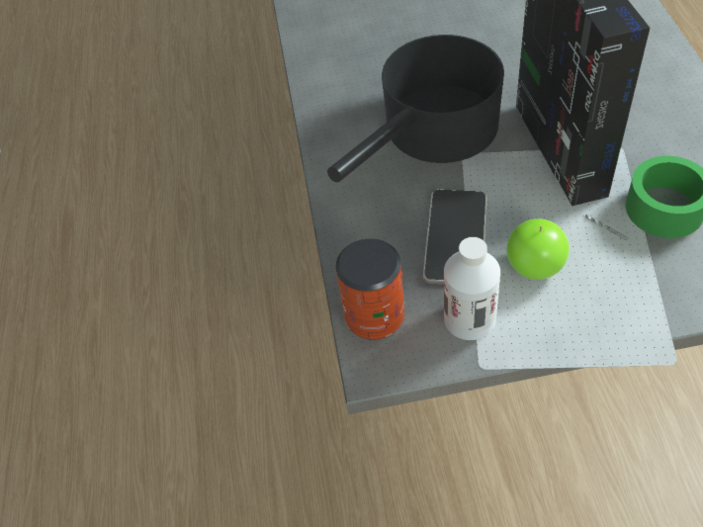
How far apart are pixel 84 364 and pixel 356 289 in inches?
45.43

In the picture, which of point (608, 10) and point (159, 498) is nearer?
point (608, 10)

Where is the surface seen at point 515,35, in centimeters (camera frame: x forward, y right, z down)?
(129.2, 26.7, -37.2)

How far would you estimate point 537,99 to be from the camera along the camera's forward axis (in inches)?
42.89

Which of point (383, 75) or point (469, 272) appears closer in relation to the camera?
point (469, 272)

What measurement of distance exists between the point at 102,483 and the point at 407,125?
105.1cm

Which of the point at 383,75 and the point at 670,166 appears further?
the point at 383,75

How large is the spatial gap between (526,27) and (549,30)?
8.0 centimetres

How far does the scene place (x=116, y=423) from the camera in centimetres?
173.5

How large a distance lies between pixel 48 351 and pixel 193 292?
0.356m

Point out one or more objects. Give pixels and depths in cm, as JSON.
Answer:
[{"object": "box", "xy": [578, 72], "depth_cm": 93.2}, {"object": "bottle", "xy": [471, 291], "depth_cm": 87.4}, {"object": "pot", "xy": [435, 88], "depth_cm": 122.3}, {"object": "can", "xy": [371, 288], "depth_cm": 87.9}]

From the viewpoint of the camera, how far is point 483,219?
3.452 feet

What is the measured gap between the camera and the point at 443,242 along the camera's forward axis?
1.034 metres

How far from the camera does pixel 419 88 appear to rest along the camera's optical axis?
48.14 inches

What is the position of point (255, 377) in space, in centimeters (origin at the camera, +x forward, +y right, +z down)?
(177.3, -21.3, 25.2)

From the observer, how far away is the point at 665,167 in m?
1.038

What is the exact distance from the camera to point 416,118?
1074mm

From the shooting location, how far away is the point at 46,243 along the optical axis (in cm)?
207.1
